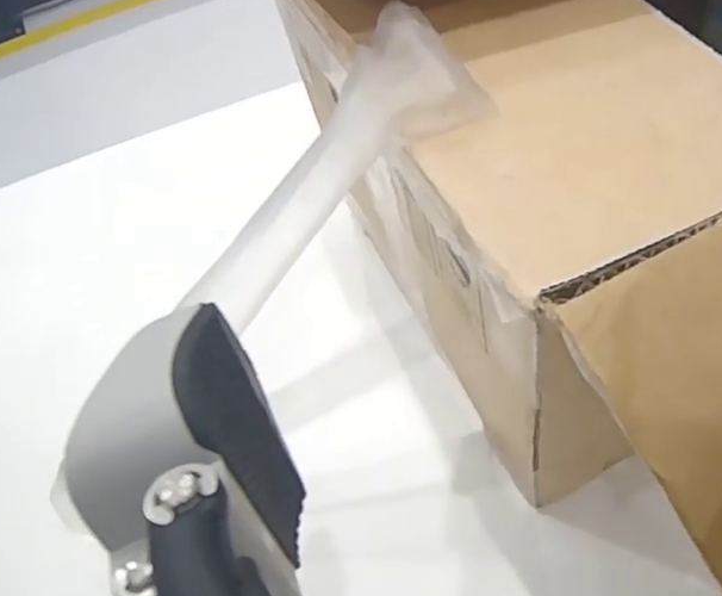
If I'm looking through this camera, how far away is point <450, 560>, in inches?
10

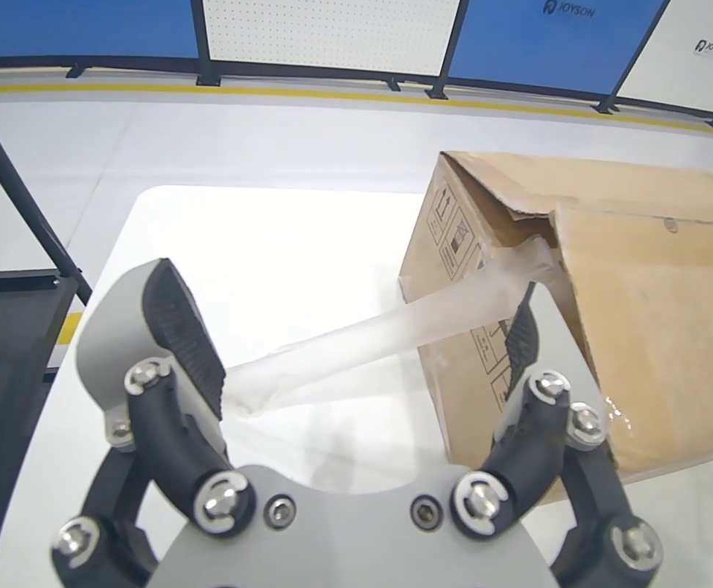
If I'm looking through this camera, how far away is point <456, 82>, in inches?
89

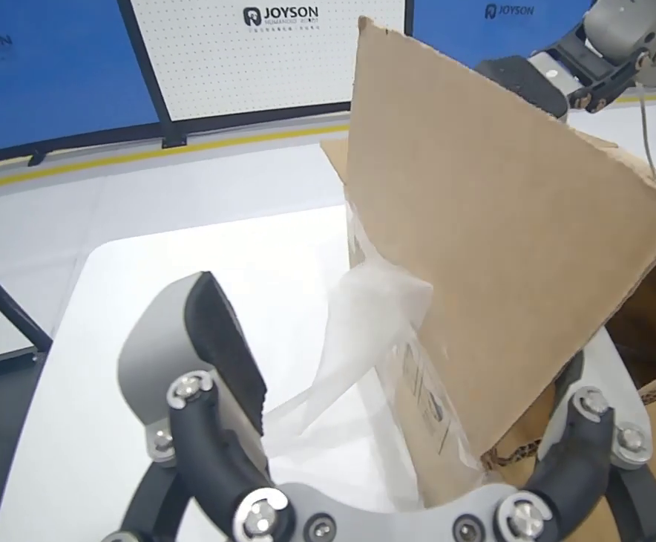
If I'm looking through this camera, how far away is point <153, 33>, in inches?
77

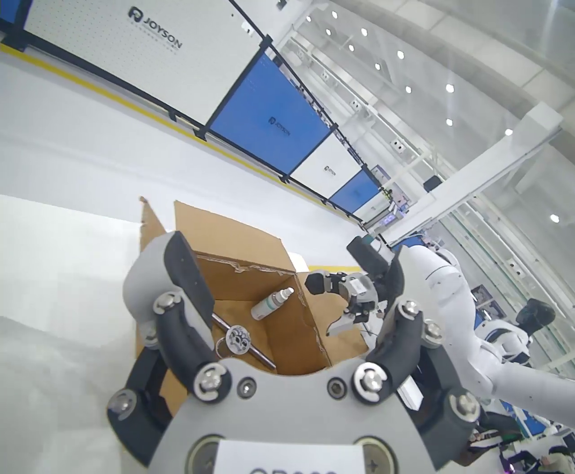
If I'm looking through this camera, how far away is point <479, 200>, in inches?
214

